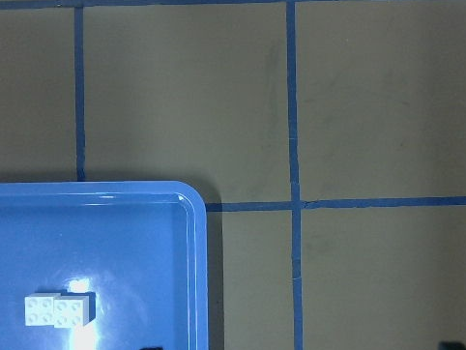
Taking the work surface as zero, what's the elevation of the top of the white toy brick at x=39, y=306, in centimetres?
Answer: 2.4 cm
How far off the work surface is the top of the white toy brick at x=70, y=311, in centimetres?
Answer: 2.3 cm
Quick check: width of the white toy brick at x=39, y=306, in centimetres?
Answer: 3.0 cm
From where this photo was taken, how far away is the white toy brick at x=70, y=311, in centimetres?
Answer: 49.3 cm
